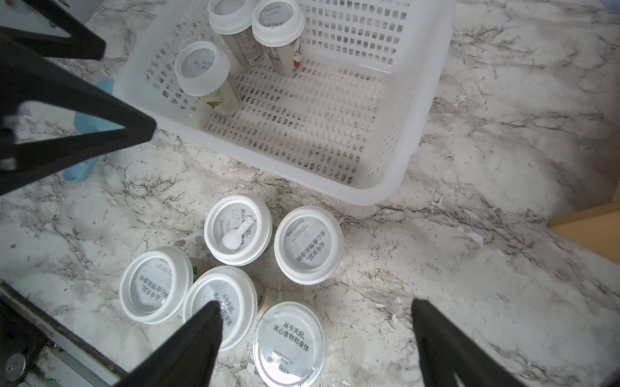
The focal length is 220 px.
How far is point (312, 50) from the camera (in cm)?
35.8
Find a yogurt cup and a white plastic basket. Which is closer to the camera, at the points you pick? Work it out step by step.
Yogurt cup: at (278, 20), depth ~ 29.2 cm
White plastic basket: at (328, 126), depth ~ 33.0 cm
Compare the depths: 29.2 < 33.0
Answer: yogurt cup
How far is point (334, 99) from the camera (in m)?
0.337
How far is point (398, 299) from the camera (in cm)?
25.8
